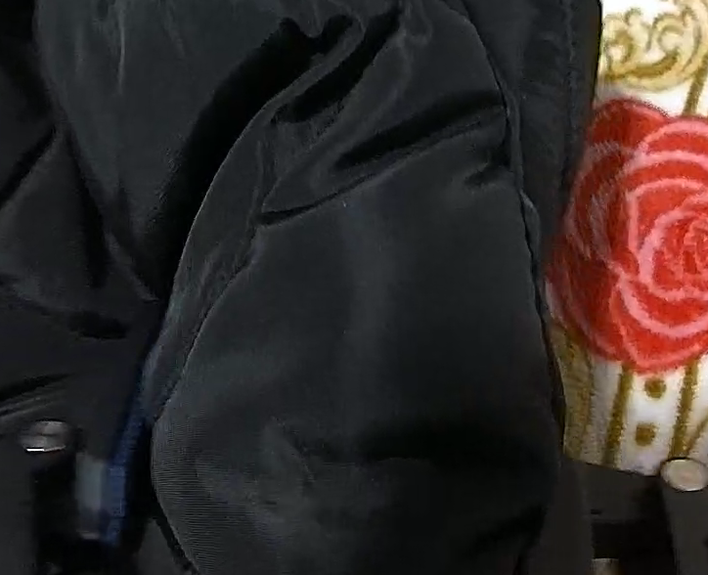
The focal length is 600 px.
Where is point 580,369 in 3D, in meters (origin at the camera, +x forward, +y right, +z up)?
(0.126, 0.050, -0.019)

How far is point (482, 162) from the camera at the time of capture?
91 mm

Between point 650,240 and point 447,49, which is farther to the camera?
point 650,240

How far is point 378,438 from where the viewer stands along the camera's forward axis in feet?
0.256

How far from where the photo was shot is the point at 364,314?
0.083m

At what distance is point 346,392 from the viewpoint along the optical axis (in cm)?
8.0

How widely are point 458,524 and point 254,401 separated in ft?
0.106

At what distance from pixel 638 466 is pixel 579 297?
41 millimetres

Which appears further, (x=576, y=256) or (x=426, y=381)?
(x=576, y=256)

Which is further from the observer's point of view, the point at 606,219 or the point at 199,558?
the point at 606,219

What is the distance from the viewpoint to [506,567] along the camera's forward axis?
69 mm

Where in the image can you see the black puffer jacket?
(102, 122)

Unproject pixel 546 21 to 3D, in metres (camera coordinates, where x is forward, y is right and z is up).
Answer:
(0.100, 0.037, 0.047)

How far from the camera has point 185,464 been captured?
81 mm

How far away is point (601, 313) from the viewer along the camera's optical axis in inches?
5.00

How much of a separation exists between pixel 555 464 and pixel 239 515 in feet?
0.141

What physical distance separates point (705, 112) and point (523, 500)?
10.7cm

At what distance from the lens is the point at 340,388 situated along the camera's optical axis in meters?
0.081
